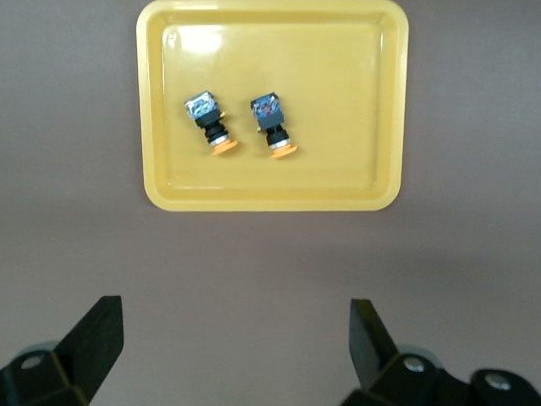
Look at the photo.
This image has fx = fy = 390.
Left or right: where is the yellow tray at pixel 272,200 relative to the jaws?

right

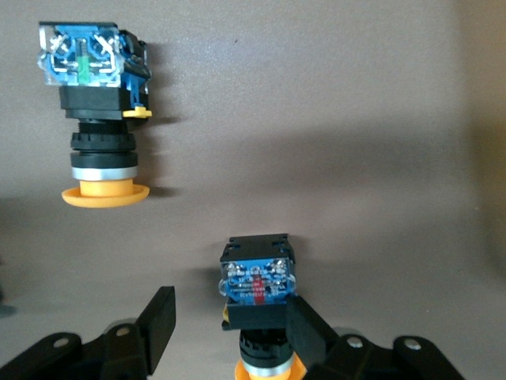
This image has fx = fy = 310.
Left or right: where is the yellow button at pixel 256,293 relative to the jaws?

right

